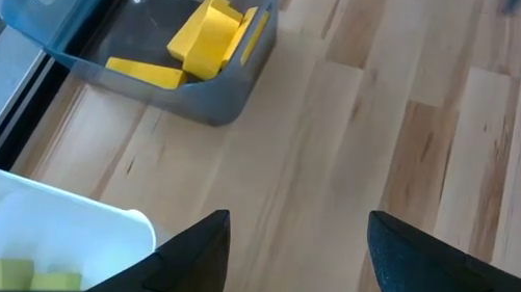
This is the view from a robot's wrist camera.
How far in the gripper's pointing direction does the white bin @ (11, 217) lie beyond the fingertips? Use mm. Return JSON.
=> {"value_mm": 153}
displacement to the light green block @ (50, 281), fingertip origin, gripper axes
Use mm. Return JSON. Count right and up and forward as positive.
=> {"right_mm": -176, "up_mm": -107, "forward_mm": 107}
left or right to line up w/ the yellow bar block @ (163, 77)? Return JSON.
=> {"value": "left"}
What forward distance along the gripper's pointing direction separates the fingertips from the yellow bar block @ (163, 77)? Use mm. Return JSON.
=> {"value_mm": 208}
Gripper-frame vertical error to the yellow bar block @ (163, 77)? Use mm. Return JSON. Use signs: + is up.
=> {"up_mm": 31}
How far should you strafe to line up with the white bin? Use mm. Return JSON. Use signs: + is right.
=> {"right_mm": -232}
